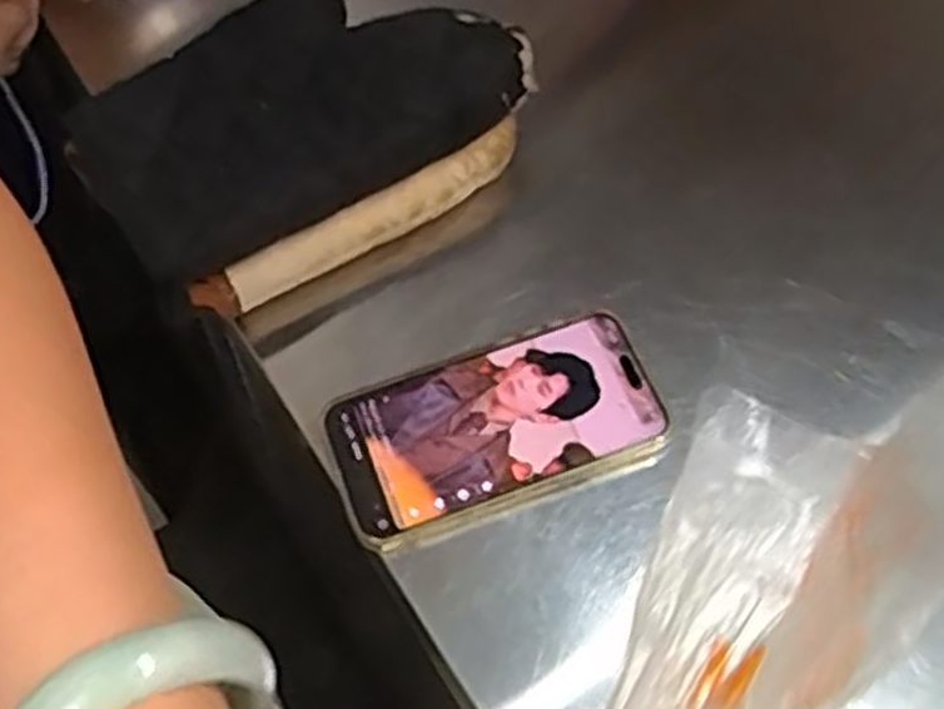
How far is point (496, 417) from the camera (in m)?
0.480
